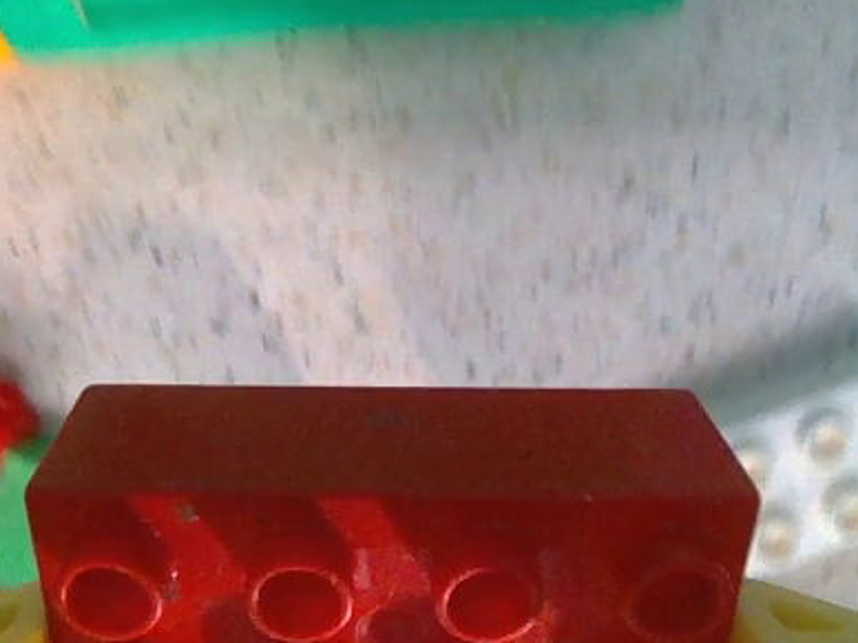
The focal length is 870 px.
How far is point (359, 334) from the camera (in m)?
0.194
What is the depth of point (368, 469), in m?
0.078
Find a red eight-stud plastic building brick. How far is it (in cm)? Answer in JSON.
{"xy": [295, 573], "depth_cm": 7.6}
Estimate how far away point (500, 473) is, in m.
0.078
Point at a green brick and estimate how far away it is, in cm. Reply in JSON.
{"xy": [5, 562], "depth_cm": 19.2}
